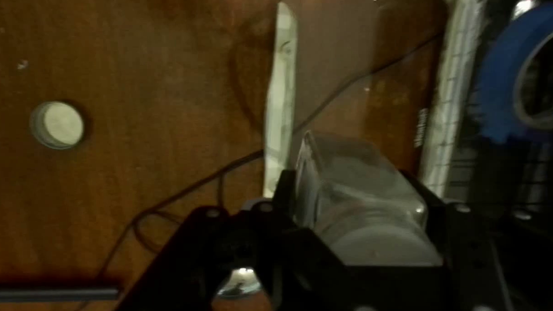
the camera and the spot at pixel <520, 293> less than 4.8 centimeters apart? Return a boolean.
false
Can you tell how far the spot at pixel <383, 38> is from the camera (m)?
0.328 meters
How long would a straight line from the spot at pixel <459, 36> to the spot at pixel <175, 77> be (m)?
0.263 meters
